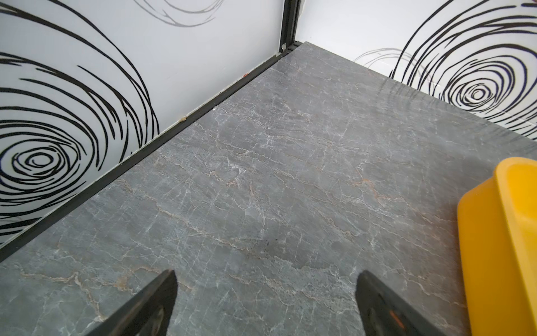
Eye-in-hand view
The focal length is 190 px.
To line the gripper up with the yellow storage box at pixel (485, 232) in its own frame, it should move 22.4 cm to the right and 5.2 cm down.
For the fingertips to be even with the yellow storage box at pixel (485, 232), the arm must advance 8.1 cm.
